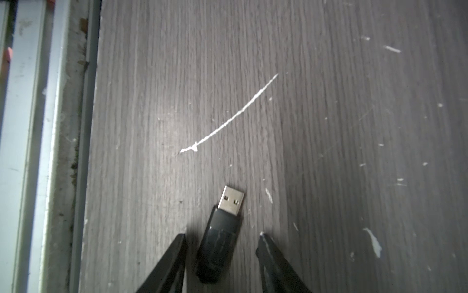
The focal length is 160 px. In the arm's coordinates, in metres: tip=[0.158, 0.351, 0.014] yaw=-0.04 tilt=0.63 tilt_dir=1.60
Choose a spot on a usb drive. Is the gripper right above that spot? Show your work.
Usb drive: pixel (220, 236)
Going straight down, the gripper lands at: (226, 241)
Gap right in the image ≈ -0.003 m
Gap up in the image ≈ 0.004 m
Image right, in the arm's axes = (cos(yaw), sin(yaw)) = (cos(-0.04), sin(-0.04)) = (0.999, -0.040)
Image up, in the arm's axes = (-sin(yaw), cos(yaw)) = (0.040, 0.999)
Move = gap right × image right + gap up × image up = -0.003 × (0.999, -0.040) + 0.004 × (0.040, 0.999) = (-0.003, 0.004) m
Target = tip + move = (0.158, 0.351) + (-0.003, 0.004) = (0.155, 0.355) m
Length of the move = √((-0.003)² + 0.004²) = 0.005 m
Lined up (within 0.02 m)? 0.005 < 0.02, so yes
